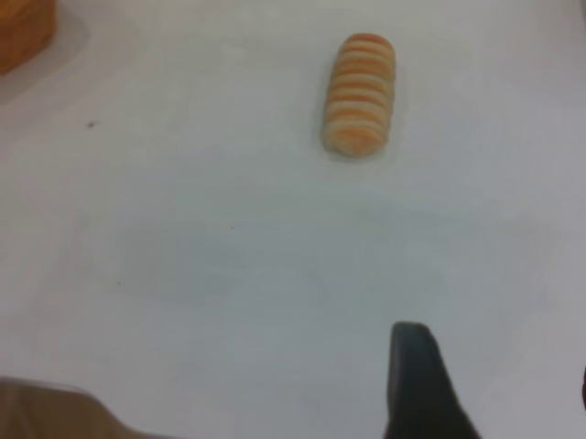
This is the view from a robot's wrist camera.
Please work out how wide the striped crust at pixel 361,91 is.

Roughly 61 mm.

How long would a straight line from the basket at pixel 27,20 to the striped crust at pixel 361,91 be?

Roughly 311 mm.

